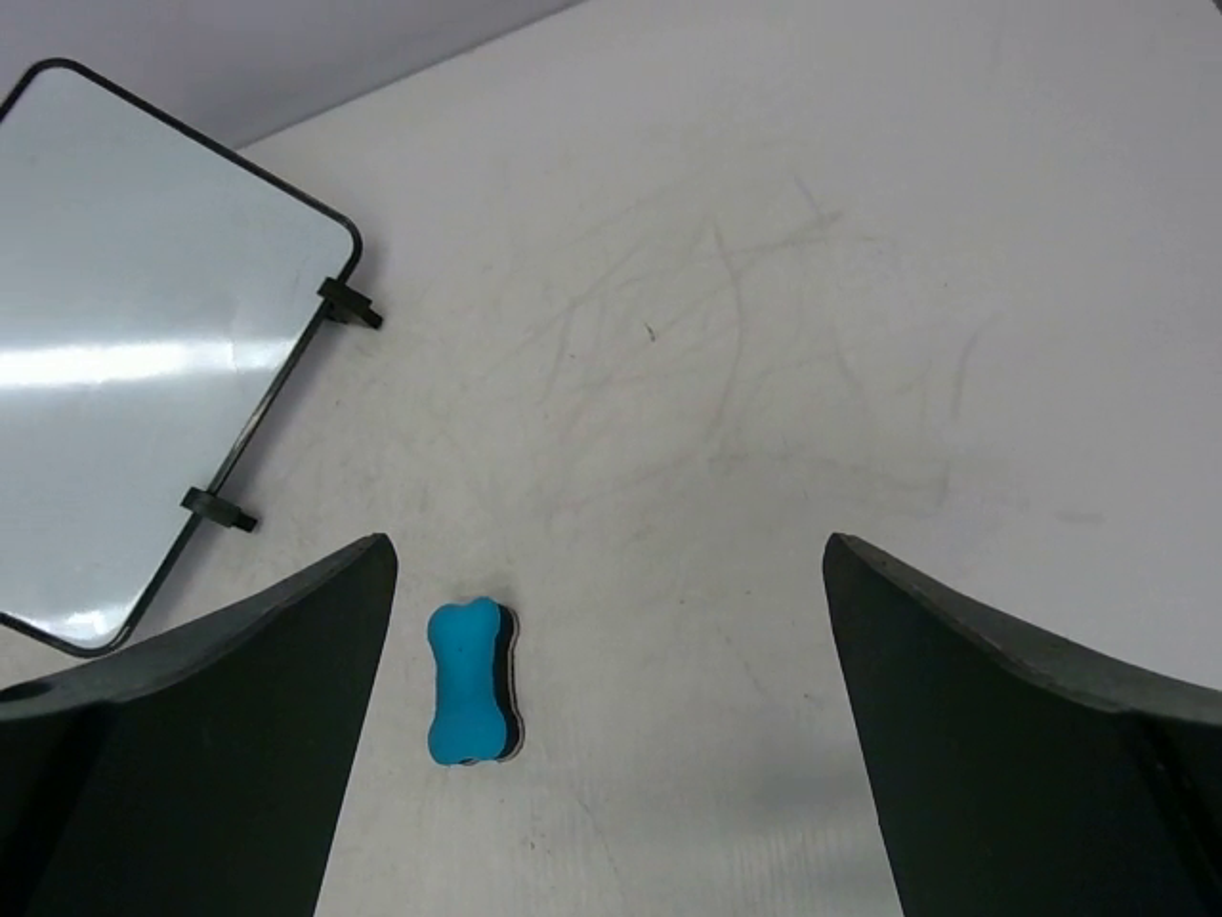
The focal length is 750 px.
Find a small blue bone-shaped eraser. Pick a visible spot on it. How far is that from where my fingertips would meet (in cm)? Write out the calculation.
Where the fingertips would meet: at (606, 556), depth ≈ 14.9 cm
Small blue bone-shaped eraser: at (478, 726), depth ≈ 32.4 cm
Forward = object depth − fingertip depth = 32.4 − 14.9 = 17.5 cm
Right of the fingertips ≈ -5.7 cm
Down from the fingertips ≈ 9.5 cm
Total distance = √(forward² + right² + down²) = √(17.5² + (-5.7)² + 9.5²) = 20.7 cm
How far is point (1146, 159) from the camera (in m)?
0.33
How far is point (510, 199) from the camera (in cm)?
47.2
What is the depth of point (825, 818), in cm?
28.0
